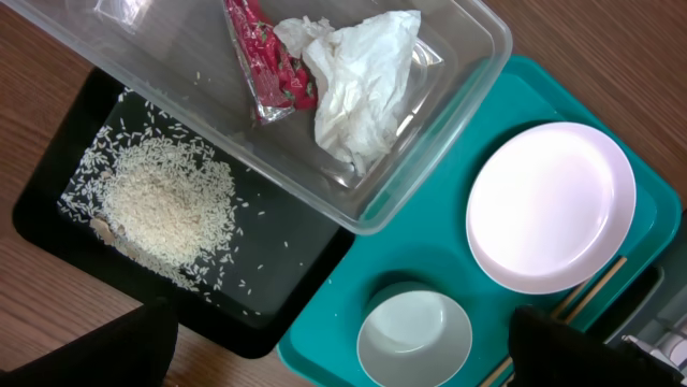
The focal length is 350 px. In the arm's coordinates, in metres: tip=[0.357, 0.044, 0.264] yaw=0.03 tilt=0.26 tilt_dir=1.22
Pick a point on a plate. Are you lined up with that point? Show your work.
Plate: pixel (552, 200)
Spot straight below the gripper: (317, 172)
Error right in the picture: about 0.257 m
Error up in the picture: about -0.031 m
Picture right, in the arm's axes = (cos(yaw), sin(yaw)) = (cos(0.03), sin(0.03)) = (1.000, 0.030)
Picture up, in the arm's axes = (-sin(yaw), cos(yaw)) = (-0.030, 1.000)
Move = error right * picture right + error up * picture up = 0.257 * (1.000, 0.030) + (-0.031) * (-0.030, 1.000) = (0.258, -0.023) m
Target = tip + move = (0.357, 0.044) + (0.258, -0.023) = (0.615, 0.021) m
Length of the move = sqrt(0.258^2 + (-0.023)^2) = 0.259 m
Lined up (within 0.02 m)? 0.259 >= 0.02, so no
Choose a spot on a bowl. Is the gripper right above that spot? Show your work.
Bowl: pixel (415, 329)
Spot straight below the gripper: (317, 172)
Error right in the picture: about 0.113 m
Error up in the picture: about -0.184 m
Picture right, in the arm's axes = (cos(yaw), sin(yaw)) = (cos(0.03), sin(0.03)) = (1.000, 0.030)
Picture up, in the arm's axes = (-sin(yaw), cos(yaw)) = (-0.030, 1.000)
Move = error right * picture right + error up * picture up = 0.113 * (1.000, 0.030) + (-0.184) * (-0.030, 1.000) = (0.119, -0.181) m
Target = tip + move = (0.357, 0.044) + (0.119, -0.181) = (0.476, -0.137) m
Length of the move = sqrt(0.119^2 + (-0.181)^2) = 0.217 m
Lined up (within 0.02 m)? 0.217 >= 0.02, so no
